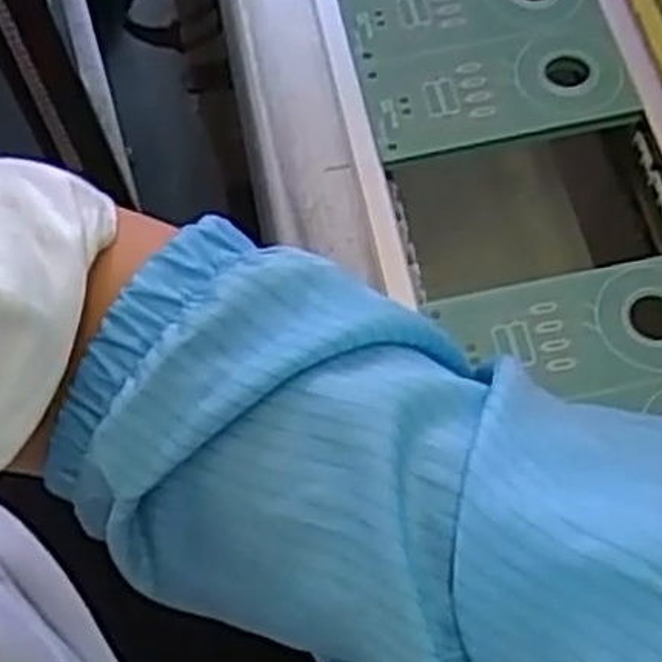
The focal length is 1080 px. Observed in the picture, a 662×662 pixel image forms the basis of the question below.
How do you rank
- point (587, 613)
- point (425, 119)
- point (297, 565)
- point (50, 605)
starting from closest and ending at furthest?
point (587, 613), point (297, 565), point (425, 119), point (50, 605)

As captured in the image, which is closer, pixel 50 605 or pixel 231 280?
pixel 231 280

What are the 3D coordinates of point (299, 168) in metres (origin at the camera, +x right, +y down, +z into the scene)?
(-0.012, -0.060, 0.395)

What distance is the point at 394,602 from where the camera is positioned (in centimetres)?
26.3

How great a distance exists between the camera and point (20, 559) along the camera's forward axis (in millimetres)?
480

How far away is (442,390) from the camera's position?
0.289 meters

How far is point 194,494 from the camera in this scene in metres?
0.291

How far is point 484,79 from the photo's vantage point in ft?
1.351

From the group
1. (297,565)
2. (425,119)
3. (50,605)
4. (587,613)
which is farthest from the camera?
(50,605)

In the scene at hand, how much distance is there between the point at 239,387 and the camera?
28.2cm

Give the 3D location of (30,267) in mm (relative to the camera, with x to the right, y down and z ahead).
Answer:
(-77, -16, 275)

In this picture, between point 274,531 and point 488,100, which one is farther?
point 488,100

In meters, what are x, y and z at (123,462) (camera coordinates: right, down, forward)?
(-0.054, 0.034, 0.284)

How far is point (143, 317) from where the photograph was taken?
0.296 m

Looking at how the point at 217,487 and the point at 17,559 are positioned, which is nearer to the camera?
the point at 217,487

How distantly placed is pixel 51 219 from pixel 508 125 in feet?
0.615

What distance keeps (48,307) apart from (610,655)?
0.516ft

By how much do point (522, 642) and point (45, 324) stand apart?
0.456ft

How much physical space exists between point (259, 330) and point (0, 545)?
9.71 inches

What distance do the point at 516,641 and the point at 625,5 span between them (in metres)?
0.270

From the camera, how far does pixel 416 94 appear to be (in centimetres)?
41.0

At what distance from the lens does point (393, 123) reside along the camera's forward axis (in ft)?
1.337

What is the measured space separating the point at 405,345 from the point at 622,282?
113mm
